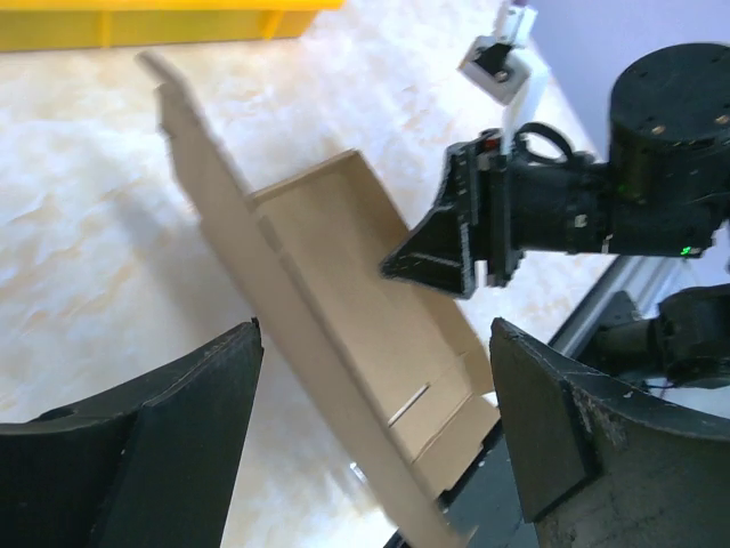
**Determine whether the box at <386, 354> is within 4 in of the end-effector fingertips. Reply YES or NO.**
NO.

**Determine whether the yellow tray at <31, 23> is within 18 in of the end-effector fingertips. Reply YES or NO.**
YES.

